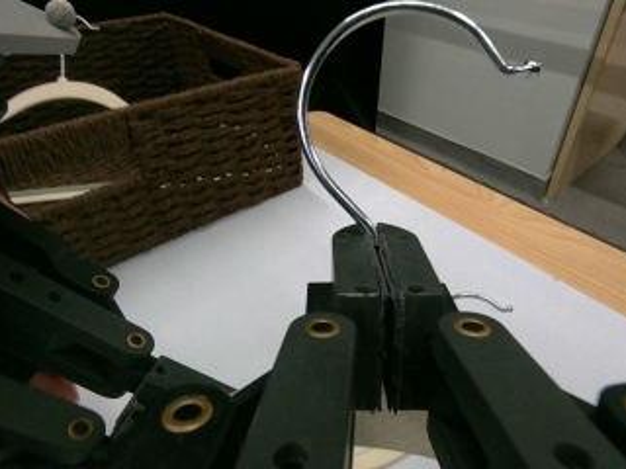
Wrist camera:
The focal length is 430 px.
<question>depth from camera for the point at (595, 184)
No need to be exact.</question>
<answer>about 1.44 metres</answer>
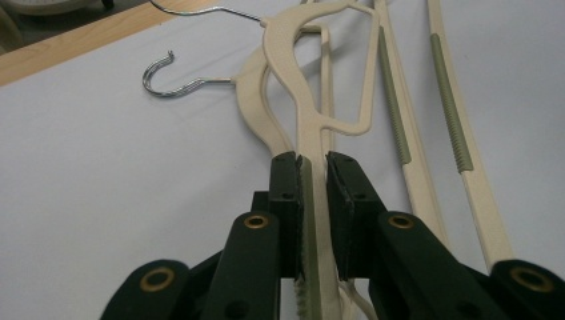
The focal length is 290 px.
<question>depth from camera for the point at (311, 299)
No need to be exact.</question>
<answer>about 0.08 metres</answer>
